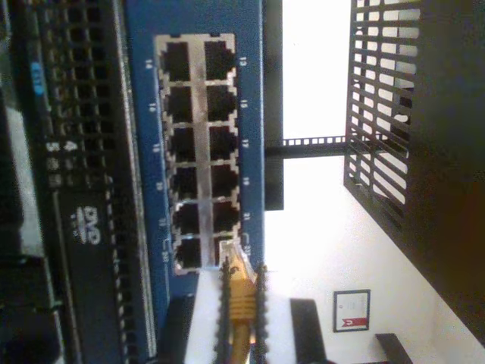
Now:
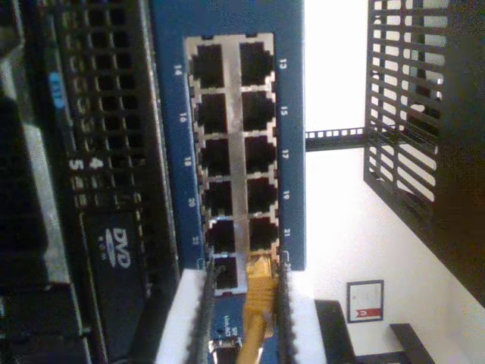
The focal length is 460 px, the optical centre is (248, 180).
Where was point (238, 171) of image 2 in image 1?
[202, 157]
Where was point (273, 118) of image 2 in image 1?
[235, 110]
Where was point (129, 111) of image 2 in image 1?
[101, 100]
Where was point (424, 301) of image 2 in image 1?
[410, 311]
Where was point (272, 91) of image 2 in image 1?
[233, 85]
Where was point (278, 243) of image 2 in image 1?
[239, 225]
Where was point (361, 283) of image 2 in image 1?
[348, 292]
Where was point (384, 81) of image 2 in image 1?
[365, 90]
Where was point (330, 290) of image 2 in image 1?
[317, 299]
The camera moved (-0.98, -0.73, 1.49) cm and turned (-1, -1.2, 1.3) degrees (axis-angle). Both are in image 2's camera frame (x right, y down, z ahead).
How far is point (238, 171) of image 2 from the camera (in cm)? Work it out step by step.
Same point in image 1: (202, 157)
Lens distortion: small
With the camera's turn undone = (202, 157) rotated by (1, 1.2, -1.3) degrees = (211, 150)
Parallax in x = 211 - 238 = -27 px
Pixels from centre = 211 - 248 = -37 px
Depth = (focal length × move right - pixels from centre × move ahead) / parallax = (460 × (-0.98) - (-37) × 1.49) / (-27) = (-450.8 - (-55.13)) / (-27) = -395.67 / (-27) = 14.7 cm
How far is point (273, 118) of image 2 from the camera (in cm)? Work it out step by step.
Same point in image 1: (235, 110)
Lens distortion: small
With the camera's turn undone = (235, 110) rotated by (1, 1.2, -1.3) degrees = (243, 102)
Parallax in x = 243 - 273 = -30 px
Pixels from centre = 243 - 248 = -5 px
Depth = (focal length × move right - pixels from centre × move ahead) / parallax = (460 × (-0.98) - (-5) × 1.49) / (-30) = (-450.8 - (-7.45)) / (-30) = -443.35 / (-30) = 14.8 cm
